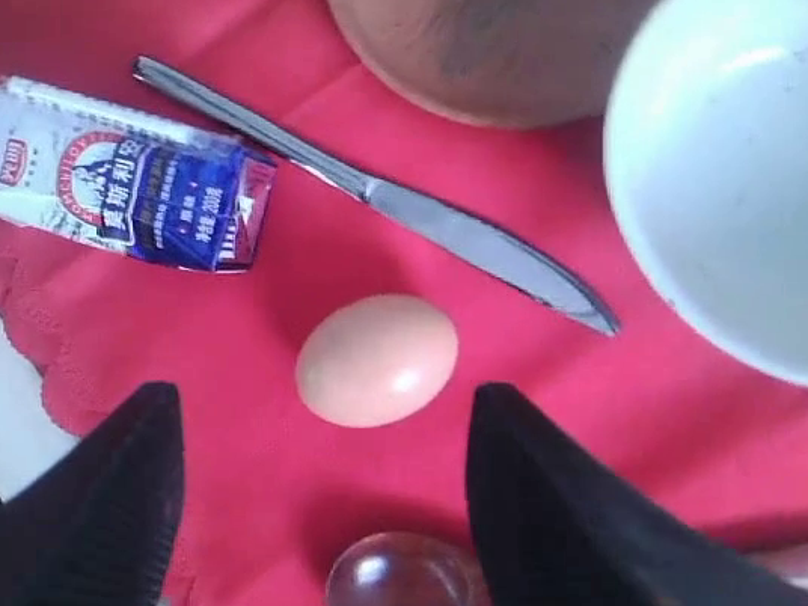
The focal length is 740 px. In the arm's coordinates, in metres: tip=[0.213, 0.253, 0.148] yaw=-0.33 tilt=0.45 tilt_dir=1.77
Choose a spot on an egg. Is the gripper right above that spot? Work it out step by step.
Egg: pixel (380, 356)
Where the gripper would land: (410, 344)
Gap right in the picture ≈ -0.010 m
Gap up in the picture ≈ -0.005 m
Picture right, in the arm's axes = (cos(yaw), sin(yaw)) = (cos(-0.33), sin(-0.33)) = (0.946, -0.324)
Picture up, in the arm's axes = (-sin(yaw), cos(yaw)) = (0.324, 0.946)
Move = gap right × picture right + gap up × picture up = -0.010 × (0.946, -0.324) + (-0.005) × (0.324, 0.946) = (-0.011, -0.001) m
Target = tip + move = (0.213, 0.253) + (-0.011, -0.001) = (0.202, 0.252) m
Distance to move = √((-0.011)² + (-0.001)²) = 0.011 m
Lined up (within 0.02 m)? 0.011 < 0.02, so yes
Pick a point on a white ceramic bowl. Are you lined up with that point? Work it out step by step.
White ceramic bowl: pixel (706, 154)
Where the gripper would land: (410, 344)
Gap right in the picture ≈ 0.096 m
Gap up in the picture ≈ 0.066 m
Picture right, in the arm's axes = (cos(yaw), sin(yaw)) = (cos(-0.33), sin(-0.33)) = (0.946, -0.324)
Picture up, in the arm's axes = (-sin(yaw), cos(yaw)) = (0.324, 0.946)
Move = gap right × picture right + gap up × picture up = 0.096 × (0.946, -0.324) + 0.066 × (0.324, 0.946) = (0.112, 0.031) m
Target = tip + move = (0.213, 0.253) + (0.112, 0.031) = (0.325, 0.284) m
Distance to move = √(0.112² + 0.031²) = 0.116 m
Lined up (within 0.02 m)? 0.116 ≥ 0.02, so no
